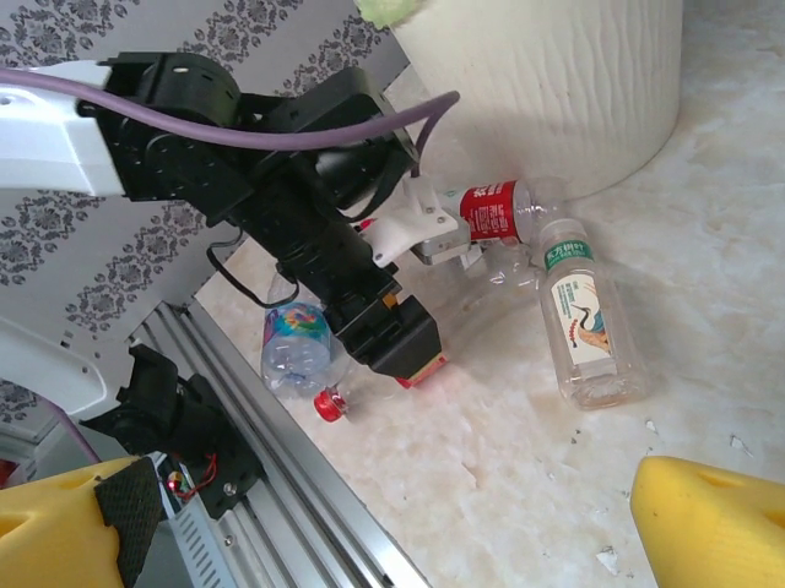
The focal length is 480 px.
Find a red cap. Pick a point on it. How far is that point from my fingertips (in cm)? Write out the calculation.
Where the fingertips would meet: at (396, 481), depth ≈ 9.3 cm
Red cap: at (328, 403), depth ≈ 44.8 cm
Forward = object depth − fingertip depth = 44.8 − 9.3 = 35.5 cm
Right of the fingertips ≈ -6.1 cm
Down from the fingertips ≈ 6.2 cm
Distance = √(forward² + right² + down²) = √(35.5² + (-6.1)² + 6.2²) = 36.5 cm
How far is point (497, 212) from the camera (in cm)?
45.5
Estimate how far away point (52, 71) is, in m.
0.249
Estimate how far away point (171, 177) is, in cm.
25.7
